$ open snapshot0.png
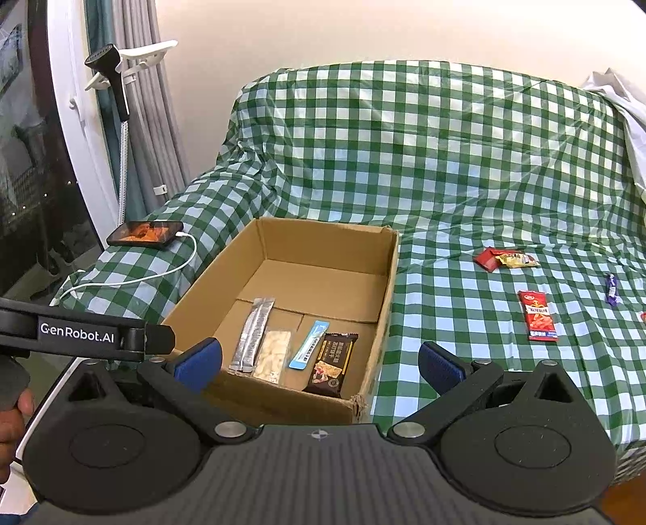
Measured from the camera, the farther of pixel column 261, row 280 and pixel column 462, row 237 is pixel column 462, row 237.
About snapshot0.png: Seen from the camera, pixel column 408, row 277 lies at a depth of 60.1 cm.
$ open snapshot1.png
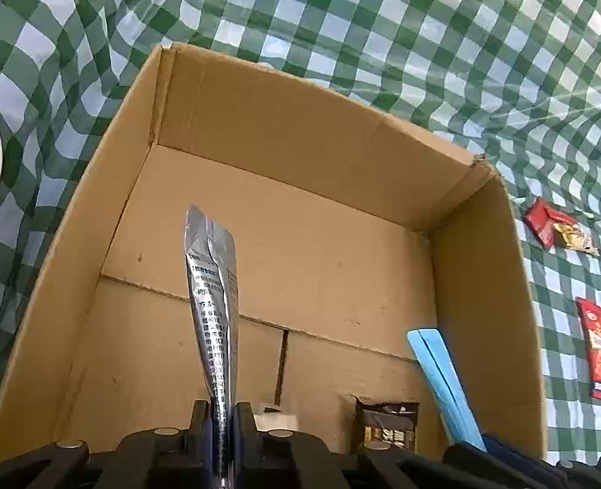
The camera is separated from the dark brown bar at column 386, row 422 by 27.5 cm.
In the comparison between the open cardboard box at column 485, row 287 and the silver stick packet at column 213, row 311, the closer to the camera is the silver stick packet.
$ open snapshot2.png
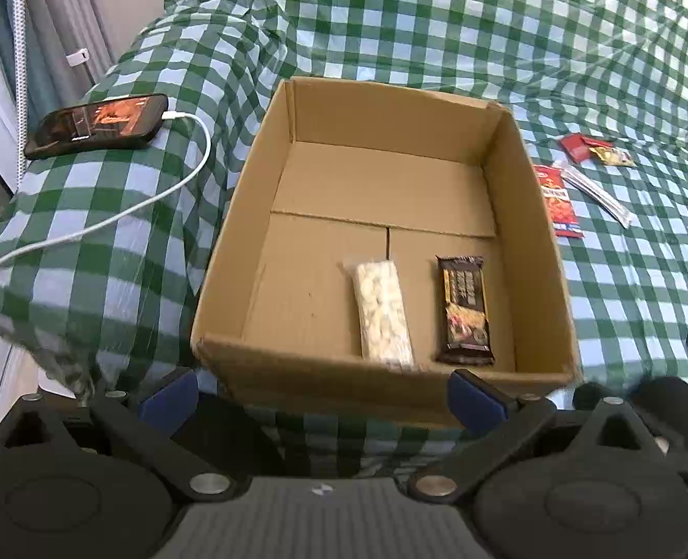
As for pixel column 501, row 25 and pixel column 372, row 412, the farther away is pixel column 501, row 25.
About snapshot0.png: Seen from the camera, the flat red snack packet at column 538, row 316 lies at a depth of 45.6 cm.
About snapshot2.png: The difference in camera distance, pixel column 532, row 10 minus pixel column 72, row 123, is 22.3 cm.
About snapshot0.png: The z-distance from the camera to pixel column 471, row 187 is 70.4 cm.
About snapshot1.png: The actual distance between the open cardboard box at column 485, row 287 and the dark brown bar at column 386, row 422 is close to 12.5 cm.
